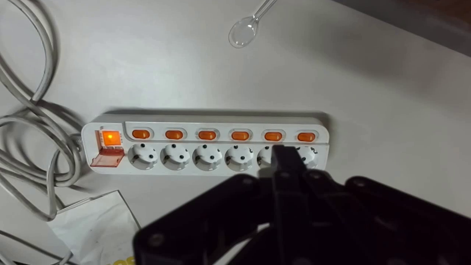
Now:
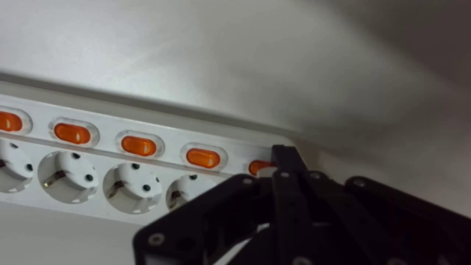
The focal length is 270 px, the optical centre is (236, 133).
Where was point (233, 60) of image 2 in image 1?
[279, 81]
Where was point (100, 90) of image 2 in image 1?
[209, 109]
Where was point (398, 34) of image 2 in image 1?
[369, 51]
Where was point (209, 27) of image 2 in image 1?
[264, 66]
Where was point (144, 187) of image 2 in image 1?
[241, 157]
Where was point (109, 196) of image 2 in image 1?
[226, 164]
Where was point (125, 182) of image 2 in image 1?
[231, 156]
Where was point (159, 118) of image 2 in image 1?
[246, 120]
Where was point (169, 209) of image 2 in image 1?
[258, 166]
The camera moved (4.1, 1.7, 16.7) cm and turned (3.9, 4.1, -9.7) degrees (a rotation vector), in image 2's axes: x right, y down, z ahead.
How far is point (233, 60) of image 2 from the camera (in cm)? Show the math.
In image 1: (279, 81)
Lens distortion: small
Corrected for the turn = (279, 81) rotated by (-3.9, -4.1, 9.7) degrees = (266, 106)
Parallax in y = 106 - 60 = 46 px
Pixels from centre = 106 - 133 = -27 px
Depth = (focal length * move down - pixels from centre * move ahead) / parallax = (270 * 1.7 - (-27) * 16.7) / 46 = (459 - (-450.9)) / 46 = 909.9 / 46 = 19.8 cm
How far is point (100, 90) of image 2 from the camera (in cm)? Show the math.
In image 1: (209, 109)
Lens distortion: small
Corrected for the turn = (209, 109) rotated by (-3.9, -4.1, 9.7) degrees = (192, 121)
Parallax in x = 192 - 100 = 92 px
Pixels from centre = 192 - 236 = -44 px
Depth = (focal length * move right - pixels from centre * move ahead) / parallax = (270 * 4.1 - (-44) * 16.7) / 92 = (1107 - (-734.8)) / 92 = 1841.8 / 92 = 20.0 cm
